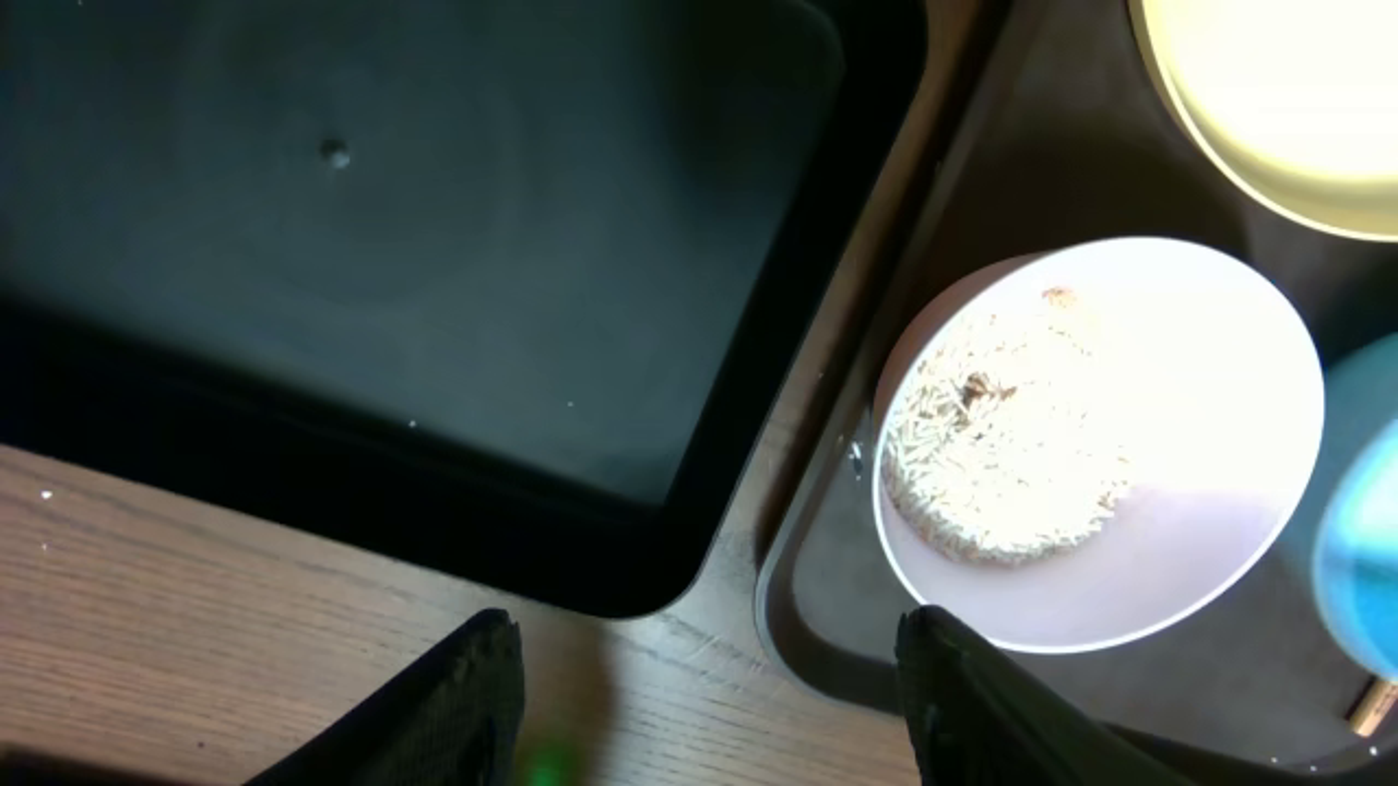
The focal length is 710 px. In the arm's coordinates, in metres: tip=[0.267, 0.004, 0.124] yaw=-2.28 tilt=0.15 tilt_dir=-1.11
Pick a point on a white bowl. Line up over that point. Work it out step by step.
White bowl: pixel (1219, 367)
Where the gripper would land: (676, 368)
Gap right in the picture ≈ 0.159 m
Gap up in the picture ≈ 0.006 m
Picture right, in the arm's axes = (cos(yaw), sin(yaw)) = (cos(-2.28), sin(-2.28)) = (-0.651, -0.759)
Picture up, in the arm's axes = (-sin(yaw), cos(yaw)) = (0.759, -0.651)
Move = gap right × picture right + gap up × picture up = 0.159 × (-0.651, -0.759) + 0.006 × (0.759, -0.651) = (-0.099, -0.125) m
Target = tip + move = (0.267, 0.004) + (-0.099, -0.125) = (0.168, -0.121) m
Length of the move = √((-0.099)² + (-0.125)²) = 0.159 m
Already lined up (within 0.02 m)? 0.159 ≥ 0.02, so no
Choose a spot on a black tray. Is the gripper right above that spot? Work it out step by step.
Black tray: pixel (424, 236)
Where the gripper would land: (676, 368)
Gap right in the picture ≈ -0.074 m
Gap up in the picture ≈ 0.040 m
Picture right, in the arm's axes = (cos(yaw), sin(yaw)) = (cos(-2.28), sin(-2.28)) = (-0.651, -0.759)
Picture up, in the arm's axes = (-sin(yaw), cos(yaw)) = (0.759, -0.651)
Move = gap right × picture right + gap up × picture up = -0.074 × (-0.651, -0.759) + 0.040 × (0.759, -0.651) = (0.079, 0.030) m
Target = tip + move = (0.267, 0.004) + (0.079, 0.030) = (0.346, 0.034) m
Length of the move = √(0.079² + 0.030²) = 0.085 m
Lined up (within 0.02 m)? 0.085 ≥ 0.02, so no
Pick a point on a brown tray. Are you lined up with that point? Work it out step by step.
Brown tray: pixel (1075, 167)
Where the gripper would land: (676, 368)
Gap right in the picture ≈ 0.117 m
Gap up in the picture ≈ 0.061 m
Picture right, in the arm's axes = (cos(yaw), sin(yaw)) = (cos(-2.28), sin(-2.28)) = (-0.651, -0.759)
Picture up, in the arm's axes = (-sin(yaw), cos(yaw)) = (0.759, -0.651)
Move = gap right × picture right + gap up × picture up = 0.117 × (-0.651, -0.759) + 0.061 × (0.759, -0.651) = (-0.030, -0.129) m
Target = tip + move = (0.267, 0.004) + (-0.030, -0.129) = (0.237, -0.125) m
Length of the move = √((-0.030)² + (-0.129)²) = 0.132 m
Lined up (within 0.02 m)? 0.132 ≥ 0.02, so no
